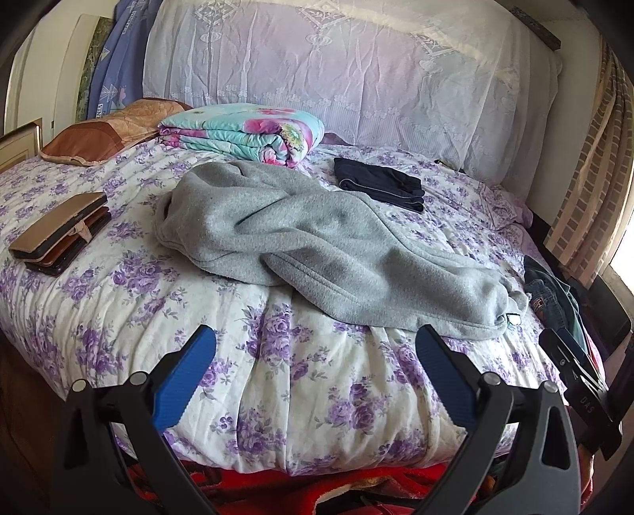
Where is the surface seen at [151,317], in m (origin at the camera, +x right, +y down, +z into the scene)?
(-0.141, 0.049, 0.172)

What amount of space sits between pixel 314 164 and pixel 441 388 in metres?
0.731

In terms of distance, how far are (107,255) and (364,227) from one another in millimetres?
312

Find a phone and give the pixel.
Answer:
(59,234)

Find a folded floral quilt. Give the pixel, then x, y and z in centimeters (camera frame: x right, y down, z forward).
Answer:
(246,132), at (-17.7, -33.0, 55.1)

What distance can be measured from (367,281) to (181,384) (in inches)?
8.75

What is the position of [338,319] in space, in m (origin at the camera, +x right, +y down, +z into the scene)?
(0.024, 0.062, 0.252)

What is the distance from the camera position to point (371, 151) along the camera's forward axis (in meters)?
0.859

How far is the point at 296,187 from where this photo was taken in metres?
0.308

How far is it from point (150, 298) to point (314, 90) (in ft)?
3.079

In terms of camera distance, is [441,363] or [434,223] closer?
[441,363]

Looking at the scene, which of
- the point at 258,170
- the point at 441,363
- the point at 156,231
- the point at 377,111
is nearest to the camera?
the point at 441,363

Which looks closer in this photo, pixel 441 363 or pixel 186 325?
pixel 441 363

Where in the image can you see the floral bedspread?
(297, 376)

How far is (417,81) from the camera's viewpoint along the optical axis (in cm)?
70.0

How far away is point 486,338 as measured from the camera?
0.865 ft

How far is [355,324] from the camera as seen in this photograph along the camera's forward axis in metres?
0.258

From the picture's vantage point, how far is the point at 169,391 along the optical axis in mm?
62

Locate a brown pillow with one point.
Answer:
[106, 132]

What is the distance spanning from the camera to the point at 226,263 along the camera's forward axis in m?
0.208

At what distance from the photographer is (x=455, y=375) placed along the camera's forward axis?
0.070 m
